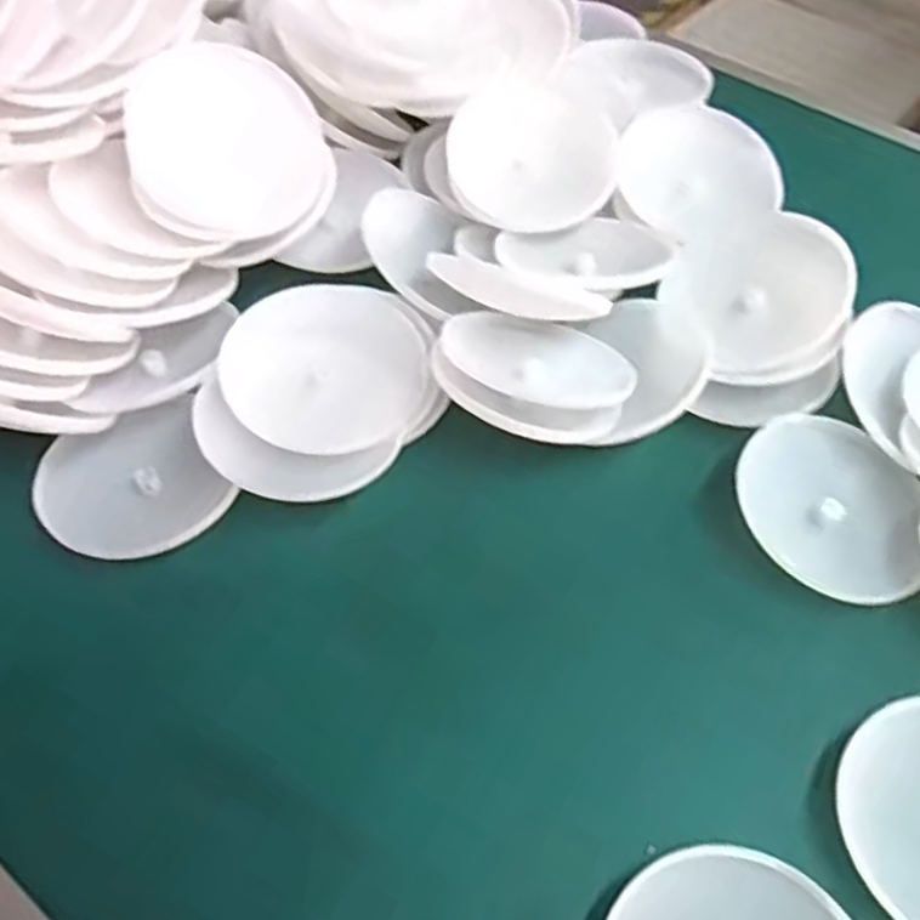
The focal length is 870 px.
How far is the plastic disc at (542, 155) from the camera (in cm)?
58.9
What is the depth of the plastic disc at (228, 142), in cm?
52.7
